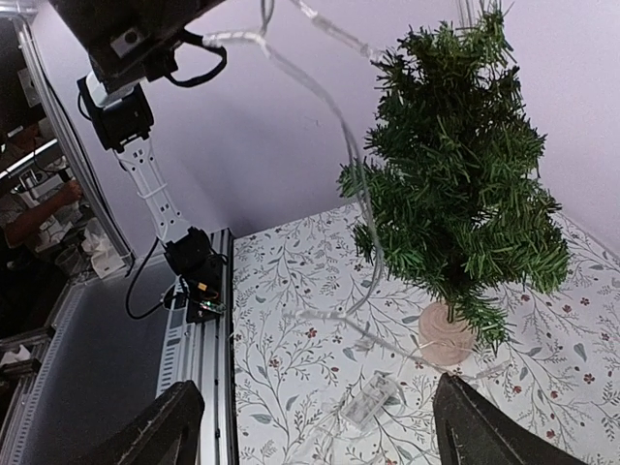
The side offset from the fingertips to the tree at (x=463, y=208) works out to 121 mm to the right.
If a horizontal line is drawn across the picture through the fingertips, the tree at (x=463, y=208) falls above it.
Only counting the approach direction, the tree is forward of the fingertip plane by 166 mm.
